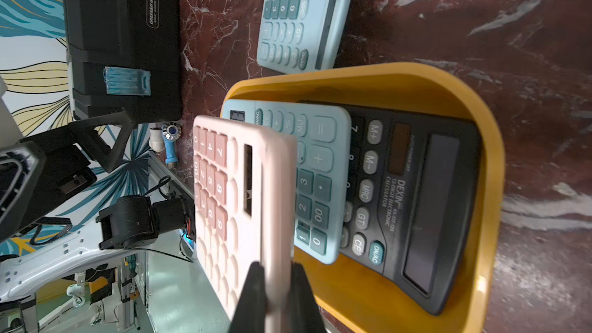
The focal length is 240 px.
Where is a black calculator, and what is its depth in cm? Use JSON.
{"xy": [413, 153], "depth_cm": 15.7}
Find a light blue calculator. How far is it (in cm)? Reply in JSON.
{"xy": [319, 124], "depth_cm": 18.3}
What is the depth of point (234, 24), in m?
0.357
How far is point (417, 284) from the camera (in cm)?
16.1
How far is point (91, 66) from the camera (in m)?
0.407
